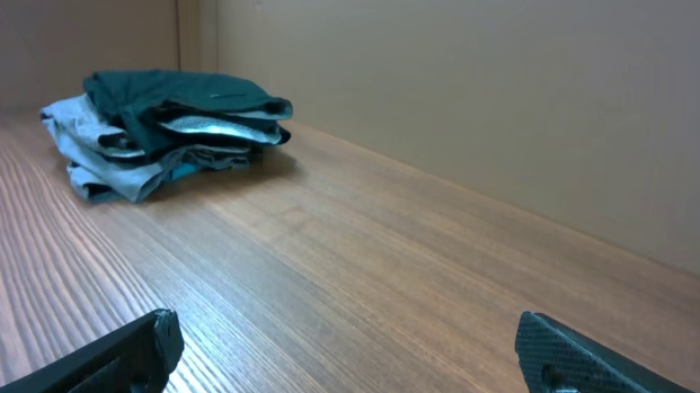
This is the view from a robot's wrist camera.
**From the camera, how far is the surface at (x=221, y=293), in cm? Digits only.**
34.7

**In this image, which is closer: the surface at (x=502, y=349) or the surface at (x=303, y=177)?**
surface at (x=502, y=349)

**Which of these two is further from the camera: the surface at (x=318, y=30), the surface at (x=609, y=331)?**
surface at (x=318, y=30)

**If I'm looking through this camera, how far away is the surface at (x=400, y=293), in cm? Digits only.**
38.2

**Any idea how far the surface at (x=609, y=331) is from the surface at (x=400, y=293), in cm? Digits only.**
21.6

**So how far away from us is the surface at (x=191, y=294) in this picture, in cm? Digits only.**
34.1

